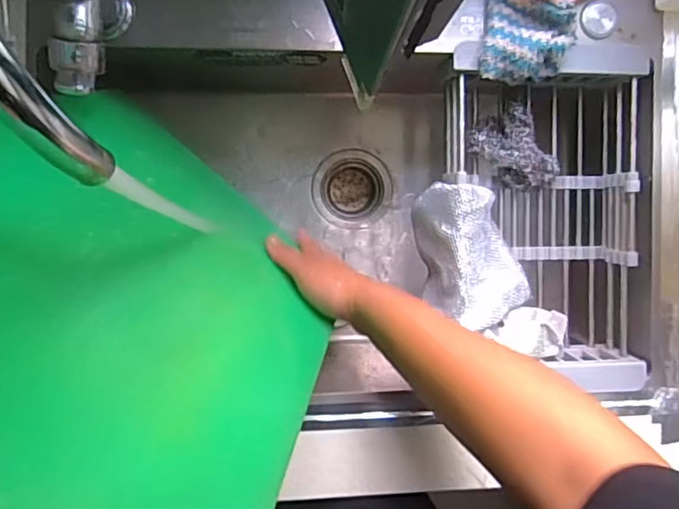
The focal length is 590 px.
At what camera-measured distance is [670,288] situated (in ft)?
2.008

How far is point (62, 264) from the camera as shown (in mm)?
398

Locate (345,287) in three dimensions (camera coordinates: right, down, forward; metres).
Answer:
(0.007, 0.030, 0.568)

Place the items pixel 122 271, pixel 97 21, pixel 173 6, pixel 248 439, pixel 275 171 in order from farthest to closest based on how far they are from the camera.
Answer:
pixel 275 171 > pixel 173 6 > pixel 97 21 > pixel 122 271 > pixel 248 439

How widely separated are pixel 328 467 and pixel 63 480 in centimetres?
35.8

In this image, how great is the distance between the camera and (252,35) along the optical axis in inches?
22.82

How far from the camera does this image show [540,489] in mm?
407

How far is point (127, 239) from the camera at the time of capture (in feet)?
1.505

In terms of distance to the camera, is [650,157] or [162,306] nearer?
[162,306]

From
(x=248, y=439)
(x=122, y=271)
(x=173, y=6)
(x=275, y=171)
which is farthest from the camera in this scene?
(x=275, y=171)

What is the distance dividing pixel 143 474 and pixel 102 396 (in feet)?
0.170

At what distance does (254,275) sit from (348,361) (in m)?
0.230

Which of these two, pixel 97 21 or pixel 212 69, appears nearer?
pixel 97 21

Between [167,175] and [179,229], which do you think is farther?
[167,175]

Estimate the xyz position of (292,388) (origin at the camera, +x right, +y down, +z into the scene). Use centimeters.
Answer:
(-3.4, 10.1, 46.1)

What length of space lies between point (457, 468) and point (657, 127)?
42.0cm

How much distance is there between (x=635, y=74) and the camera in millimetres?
602

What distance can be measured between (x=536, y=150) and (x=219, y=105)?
45.4 cm

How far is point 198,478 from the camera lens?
352 millimetres

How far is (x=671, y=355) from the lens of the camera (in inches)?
24.33

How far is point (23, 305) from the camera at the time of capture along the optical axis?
35.7 centimetres

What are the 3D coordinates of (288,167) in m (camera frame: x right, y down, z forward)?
(-0.066, -0.118, 0.783)

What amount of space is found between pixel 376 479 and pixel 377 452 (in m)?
0.027
